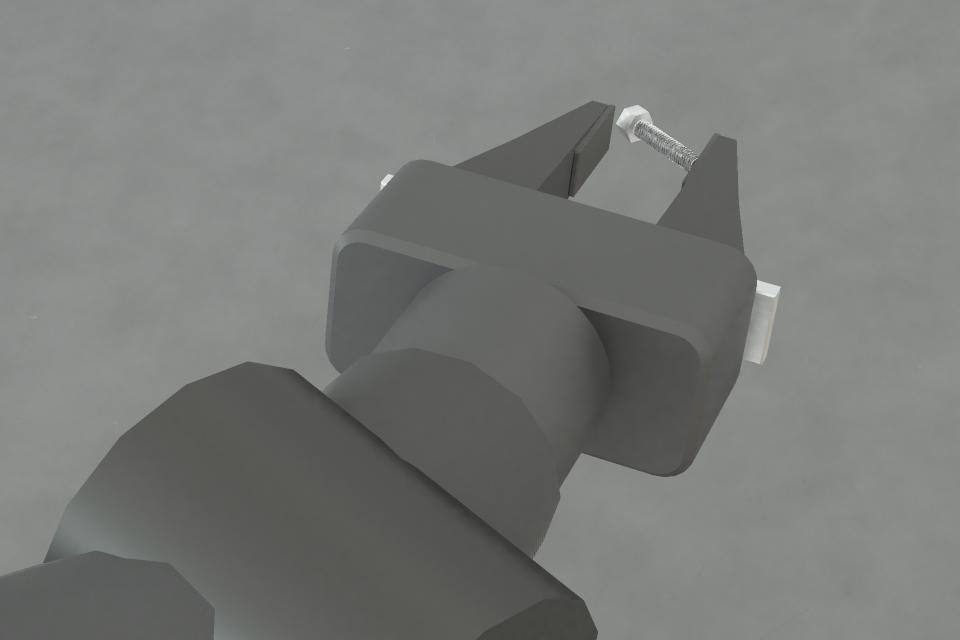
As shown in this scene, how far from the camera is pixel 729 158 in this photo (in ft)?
2.32

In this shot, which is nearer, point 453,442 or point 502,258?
point 453,442

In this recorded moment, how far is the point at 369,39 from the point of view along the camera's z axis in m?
2.22

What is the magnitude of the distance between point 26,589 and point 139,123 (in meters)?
1.70

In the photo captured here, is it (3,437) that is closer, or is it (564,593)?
(564,593)

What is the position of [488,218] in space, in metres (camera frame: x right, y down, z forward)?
(0.002, -0.027, 0.634)

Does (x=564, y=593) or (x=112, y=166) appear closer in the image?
(x=564, y=593)

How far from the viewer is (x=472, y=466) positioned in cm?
53.8

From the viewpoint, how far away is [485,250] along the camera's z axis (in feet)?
2.03

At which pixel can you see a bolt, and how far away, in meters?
(644, 130), 0.731 meters

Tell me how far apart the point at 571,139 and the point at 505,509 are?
0.19 meters

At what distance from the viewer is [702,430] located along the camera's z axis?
619 mm

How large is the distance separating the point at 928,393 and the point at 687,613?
11.31 inches

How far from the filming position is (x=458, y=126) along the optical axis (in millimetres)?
2145

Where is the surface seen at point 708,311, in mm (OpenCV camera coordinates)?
(58, -2, 609)

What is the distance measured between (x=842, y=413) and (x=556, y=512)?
248 mm

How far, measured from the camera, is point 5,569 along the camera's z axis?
187.3 centimetres

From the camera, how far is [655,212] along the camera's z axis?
207.2 cm
